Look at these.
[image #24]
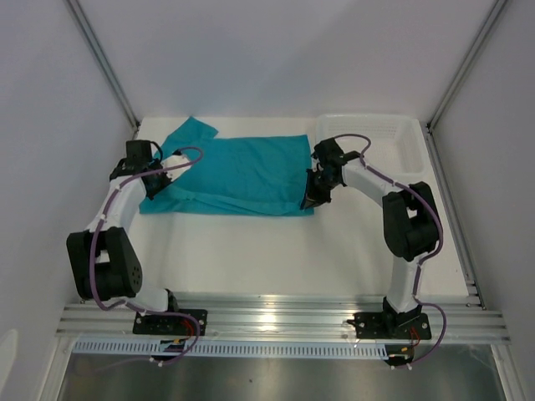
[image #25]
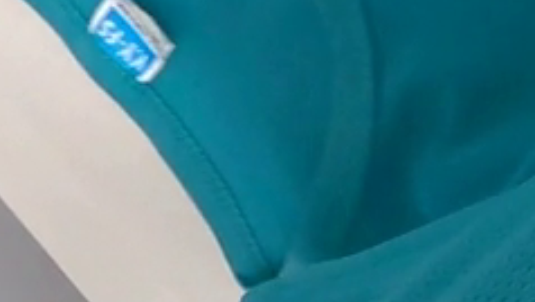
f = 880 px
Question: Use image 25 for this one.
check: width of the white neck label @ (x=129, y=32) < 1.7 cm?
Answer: Nope

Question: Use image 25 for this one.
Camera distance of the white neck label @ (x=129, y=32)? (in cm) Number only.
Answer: 27.0

